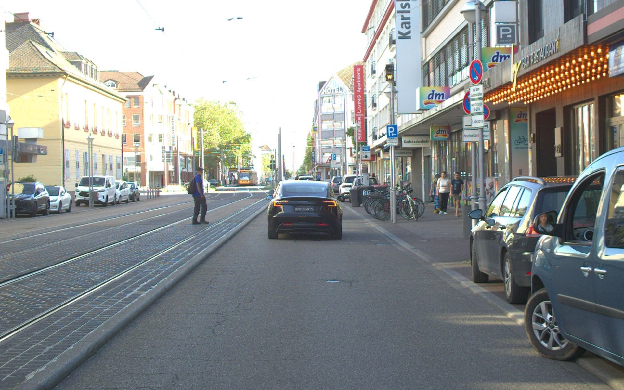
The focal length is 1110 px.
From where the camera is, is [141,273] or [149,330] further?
[141,273]

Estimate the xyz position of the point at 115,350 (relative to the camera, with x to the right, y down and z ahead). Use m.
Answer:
(-1.70, 1.39, 9.75)

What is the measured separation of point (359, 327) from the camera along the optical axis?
37.2 ft

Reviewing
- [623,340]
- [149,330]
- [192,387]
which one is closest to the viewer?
[623,340]

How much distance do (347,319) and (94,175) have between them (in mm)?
61690

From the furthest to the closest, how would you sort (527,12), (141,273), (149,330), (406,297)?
(527,12)
(141,273)
(406,297)
(149,330)

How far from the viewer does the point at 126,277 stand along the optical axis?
54.2 ft

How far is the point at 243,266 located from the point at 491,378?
10888mm

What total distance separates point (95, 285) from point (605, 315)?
30.0 ft

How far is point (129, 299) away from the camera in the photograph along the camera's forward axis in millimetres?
13389

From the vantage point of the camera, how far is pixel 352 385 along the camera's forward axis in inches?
324

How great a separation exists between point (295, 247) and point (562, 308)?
607 inches

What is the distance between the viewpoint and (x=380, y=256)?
70.4ft

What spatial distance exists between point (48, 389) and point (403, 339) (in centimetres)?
396

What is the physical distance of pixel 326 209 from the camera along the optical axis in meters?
26.2

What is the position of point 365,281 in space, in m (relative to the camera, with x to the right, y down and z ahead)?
(0.82, 1.33, 16.46)

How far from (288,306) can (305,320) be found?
4.16ft

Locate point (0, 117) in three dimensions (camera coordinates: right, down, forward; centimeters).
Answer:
(-1650, -390, 5936)

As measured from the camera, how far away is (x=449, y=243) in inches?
979

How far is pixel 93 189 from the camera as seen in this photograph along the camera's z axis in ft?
230

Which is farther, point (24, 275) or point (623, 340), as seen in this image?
point (24, 275)

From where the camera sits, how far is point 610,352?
314 inches
